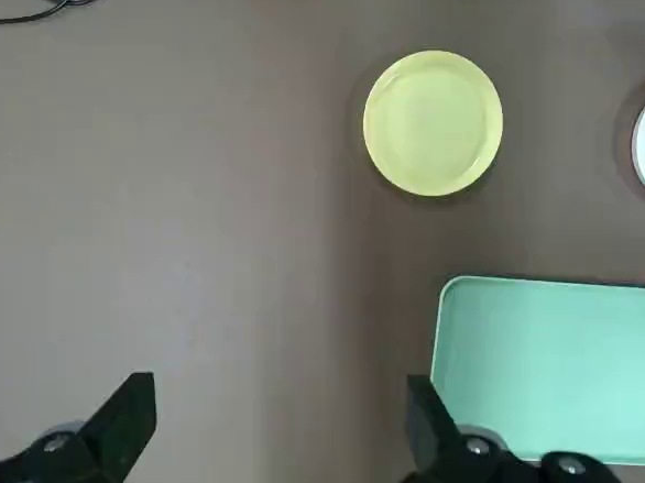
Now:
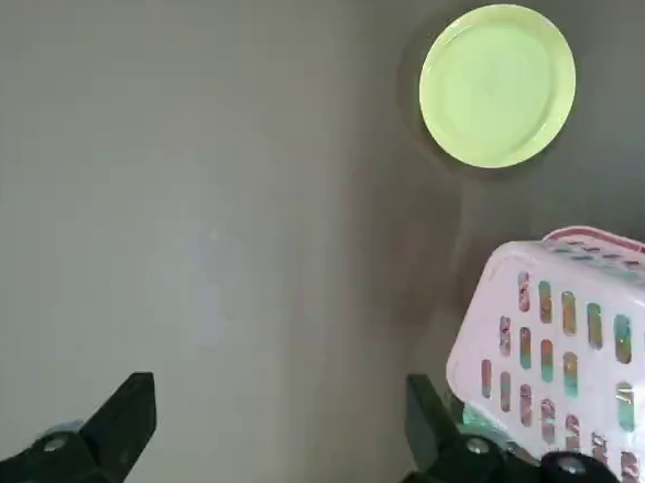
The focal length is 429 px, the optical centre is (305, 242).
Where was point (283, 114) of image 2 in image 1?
[239, 144]
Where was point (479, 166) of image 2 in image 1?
[419, 194]
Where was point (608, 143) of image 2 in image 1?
[534, 176]
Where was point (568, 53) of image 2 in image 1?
[496, 98]
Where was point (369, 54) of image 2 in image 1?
[318, 91]
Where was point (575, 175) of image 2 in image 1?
[507, 204]
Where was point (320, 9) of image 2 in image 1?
[274, 50]
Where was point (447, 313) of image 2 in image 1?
[394, 332]
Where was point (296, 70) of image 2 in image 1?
[251, 104]
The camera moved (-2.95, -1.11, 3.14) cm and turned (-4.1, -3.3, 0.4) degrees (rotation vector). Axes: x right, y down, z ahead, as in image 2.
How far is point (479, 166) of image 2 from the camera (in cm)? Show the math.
Match in image 1: (419, 194)
Lens distortion: small
Corrected for the turn = (419, 194) rotated by (4.1, 3.3, -0.4) degrees = (447, 161)
Shift in x = 447 - 479 = -32 px
Pixels from centre = 447 - 305 = 142 px
Depth = (focal length * move right - pixels from centre * move ahead) / shift = (429 * (-2.95) - 142 * 3.14) / (-32) = (-1265.55 - 445.88) / (-32) = -1711.43 / (-32) = 53.5 cm
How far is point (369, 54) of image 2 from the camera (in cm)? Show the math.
Match in image 1: (318, 91)
Lens distortion: small
Corrected for the turn = (318, 91) rotated by (4.1, 3.3, -0.4) degrees = (342, 55)
Shift in x = 342 - 369 = -27 px
Pixels from centre = 342 - 305 = 37 px
Depth = (focal length * move right - pixels from centre * move ahead) / shift = (429 * (-2.95) - 37 * 3.14) / (-27) = (-1265.55 - 116.18) / (-27) = -1381.73 / (-27) = 51.2 cm
